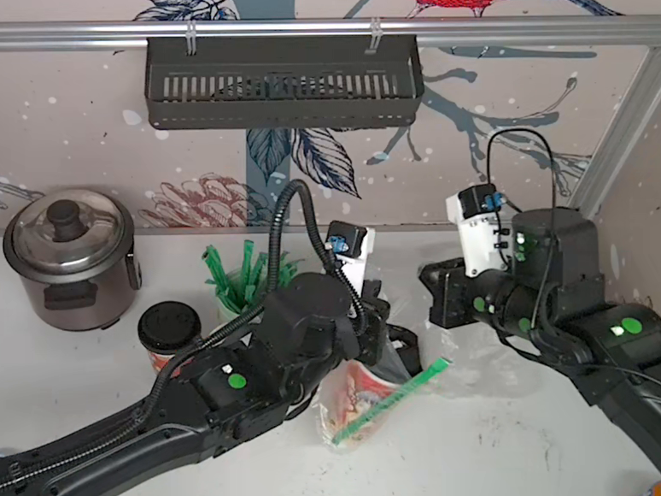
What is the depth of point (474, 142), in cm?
113.9
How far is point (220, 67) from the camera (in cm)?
96.5
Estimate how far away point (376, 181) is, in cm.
121.1
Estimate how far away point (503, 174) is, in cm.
119.4
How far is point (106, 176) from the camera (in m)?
1.191
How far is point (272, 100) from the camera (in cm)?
107.2
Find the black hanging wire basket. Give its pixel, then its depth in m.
(295, 81), 1.081 m
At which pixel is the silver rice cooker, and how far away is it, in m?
(73, 260), 0.938 m
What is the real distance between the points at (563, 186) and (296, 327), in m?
0.944
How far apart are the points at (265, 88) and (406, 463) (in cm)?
65.6
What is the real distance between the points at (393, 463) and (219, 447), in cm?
48.4
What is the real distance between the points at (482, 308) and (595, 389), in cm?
14.4
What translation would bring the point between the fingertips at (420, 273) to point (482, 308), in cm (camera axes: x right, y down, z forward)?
2.9, 3.7, -12.1
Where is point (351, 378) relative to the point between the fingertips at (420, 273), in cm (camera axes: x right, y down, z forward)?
-8.0, 13.1, 2.4
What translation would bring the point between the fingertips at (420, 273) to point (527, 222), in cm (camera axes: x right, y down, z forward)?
4.0, -4.2, -19.5
